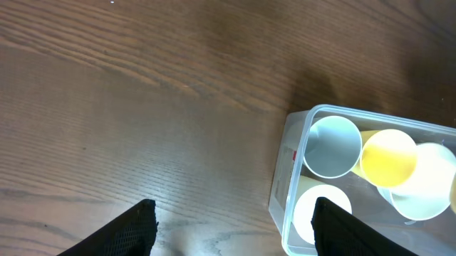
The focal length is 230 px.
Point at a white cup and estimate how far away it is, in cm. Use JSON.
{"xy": [335, 141], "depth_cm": 32.3}
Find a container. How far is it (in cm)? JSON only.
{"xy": [426, 237], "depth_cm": 41.6}
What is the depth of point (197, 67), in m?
0.336
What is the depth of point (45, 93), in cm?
31.1
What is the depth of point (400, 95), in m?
0.385
